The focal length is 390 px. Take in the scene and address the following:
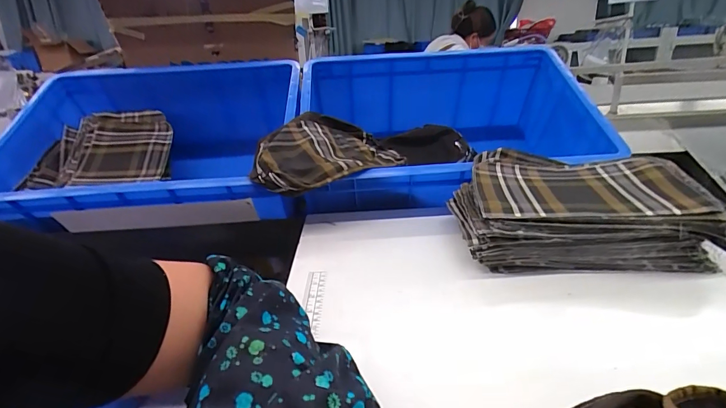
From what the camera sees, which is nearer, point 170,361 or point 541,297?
point 170,361

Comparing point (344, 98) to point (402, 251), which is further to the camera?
point (344, 98)

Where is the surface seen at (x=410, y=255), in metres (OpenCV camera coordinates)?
(0.064, 0.068, 0.516)

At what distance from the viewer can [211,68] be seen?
78.4 cm

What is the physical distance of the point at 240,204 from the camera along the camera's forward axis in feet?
1.966

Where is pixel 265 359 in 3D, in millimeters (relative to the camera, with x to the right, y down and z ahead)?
(-65, 103, 257)

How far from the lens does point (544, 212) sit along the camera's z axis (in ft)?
1.494

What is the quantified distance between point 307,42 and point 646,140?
121.7 centimetres

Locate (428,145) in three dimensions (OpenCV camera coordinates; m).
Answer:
(0.131, -0.117, 0.778)

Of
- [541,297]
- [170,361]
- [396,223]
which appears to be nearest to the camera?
[170,361]

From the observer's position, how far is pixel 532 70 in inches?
33.38

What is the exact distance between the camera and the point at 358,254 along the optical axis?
523 millimetres

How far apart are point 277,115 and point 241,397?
2.060ft

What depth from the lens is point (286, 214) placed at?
2.113 ft

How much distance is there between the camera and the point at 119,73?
79.6 centimetres

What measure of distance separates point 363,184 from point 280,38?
0.524 m

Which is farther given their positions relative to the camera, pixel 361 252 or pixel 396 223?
pixel 396 223

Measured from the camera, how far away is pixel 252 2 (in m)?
0.824

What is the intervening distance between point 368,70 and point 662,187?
53.5 centimetres

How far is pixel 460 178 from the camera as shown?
1.982ft

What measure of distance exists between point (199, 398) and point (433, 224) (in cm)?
41.0

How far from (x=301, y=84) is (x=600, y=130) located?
1.731 ft

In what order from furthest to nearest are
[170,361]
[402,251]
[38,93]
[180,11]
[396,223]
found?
[180,11] → [38,93] → [396,223] → [402,251] → [170,361]
